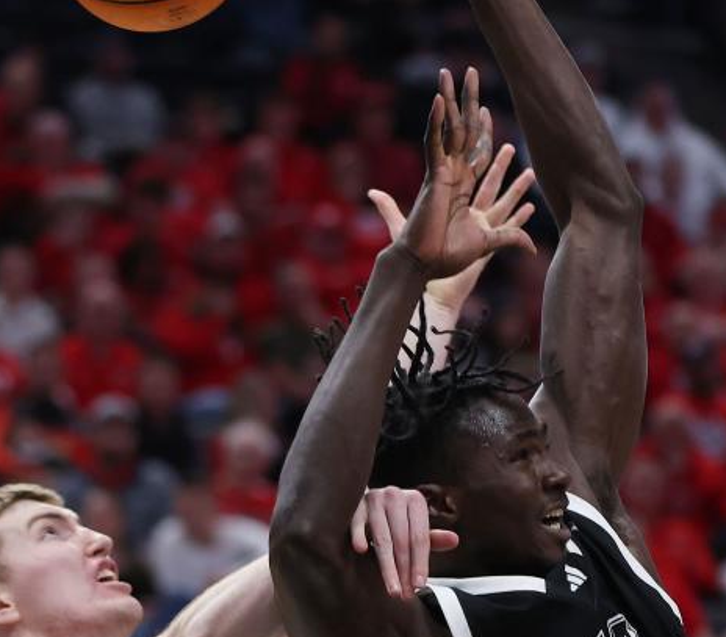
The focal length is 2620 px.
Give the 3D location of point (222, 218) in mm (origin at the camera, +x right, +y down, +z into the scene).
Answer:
(-761, -544, 14260)

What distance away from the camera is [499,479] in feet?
13.2

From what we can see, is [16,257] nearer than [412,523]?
No

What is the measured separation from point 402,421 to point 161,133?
12.1 metres

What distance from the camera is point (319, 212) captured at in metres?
14.9

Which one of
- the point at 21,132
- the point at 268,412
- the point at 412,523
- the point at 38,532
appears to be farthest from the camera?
the point at 21,132

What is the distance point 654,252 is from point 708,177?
1.17 metres

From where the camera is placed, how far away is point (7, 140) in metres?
14.9

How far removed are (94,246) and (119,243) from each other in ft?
0.61

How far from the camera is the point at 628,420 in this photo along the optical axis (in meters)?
4.58

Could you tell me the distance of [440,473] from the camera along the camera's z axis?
4.06 m

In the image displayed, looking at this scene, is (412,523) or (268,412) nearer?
(412,523)

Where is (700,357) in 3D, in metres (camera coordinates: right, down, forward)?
(1.83, 0.21, 14.30)

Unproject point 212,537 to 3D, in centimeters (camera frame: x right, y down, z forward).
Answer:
(-66, 96, 1141)

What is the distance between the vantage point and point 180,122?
1596 cm

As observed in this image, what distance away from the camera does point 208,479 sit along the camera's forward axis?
12266 mm

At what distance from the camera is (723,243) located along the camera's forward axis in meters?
16.6

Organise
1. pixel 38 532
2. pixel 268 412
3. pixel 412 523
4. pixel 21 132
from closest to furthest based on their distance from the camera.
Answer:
1. pixel 412 523
2. pixel 38 532
3. pixel 268 412
4. pixel 21 132

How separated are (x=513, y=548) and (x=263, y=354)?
936 cm

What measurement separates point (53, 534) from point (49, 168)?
989 cm

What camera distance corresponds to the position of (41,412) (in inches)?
485

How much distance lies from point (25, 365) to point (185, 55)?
5.43m

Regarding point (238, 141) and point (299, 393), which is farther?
point (238, 141)
